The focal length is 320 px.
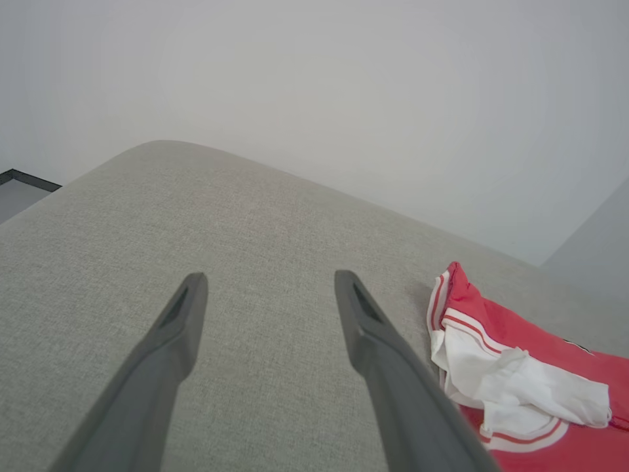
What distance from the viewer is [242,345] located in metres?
0.238

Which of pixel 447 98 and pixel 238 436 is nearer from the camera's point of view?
pixel 238 436

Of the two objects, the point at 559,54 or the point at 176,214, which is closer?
the point at 176,214

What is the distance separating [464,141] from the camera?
69.7 cm

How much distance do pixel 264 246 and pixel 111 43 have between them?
631 mm

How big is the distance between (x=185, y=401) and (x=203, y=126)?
2.129ft

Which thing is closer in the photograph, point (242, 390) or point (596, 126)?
point (242, 390)

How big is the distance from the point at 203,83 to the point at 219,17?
0.126m

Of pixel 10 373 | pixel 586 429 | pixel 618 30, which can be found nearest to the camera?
pixel 10 373

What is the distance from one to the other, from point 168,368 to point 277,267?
0.246m

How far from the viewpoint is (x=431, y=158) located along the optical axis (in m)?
0.720

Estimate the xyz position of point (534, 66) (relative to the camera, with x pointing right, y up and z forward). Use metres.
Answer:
(0.392, 0.304, 0.618)

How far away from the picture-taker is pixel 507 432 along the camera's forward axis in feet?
0.775

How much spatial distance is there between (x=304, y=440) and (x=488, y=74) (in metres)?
0.686

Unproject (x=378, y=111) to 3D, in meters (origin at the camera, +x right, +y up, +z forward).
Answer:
(0.127, 0.250, 0.676)

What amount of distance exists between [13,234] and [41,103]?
0.675 m

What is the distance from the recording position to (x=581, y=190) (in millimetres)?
734

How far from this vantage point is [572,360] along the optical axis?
324 millimetres

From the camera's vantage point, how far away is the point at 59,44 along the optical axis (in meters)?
0.634

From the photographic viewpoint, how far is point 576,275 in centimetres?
92.1

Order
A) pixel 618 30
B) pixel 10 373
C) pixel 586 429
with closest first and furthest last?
pixel 10 373 < pixel 586 429 < pixel 618 30

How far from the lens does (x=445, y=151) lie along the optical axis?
2.328 ft

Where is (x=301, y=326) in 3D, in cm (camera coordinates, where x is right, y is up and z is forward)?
(-1.1, -7.7, 26.9)
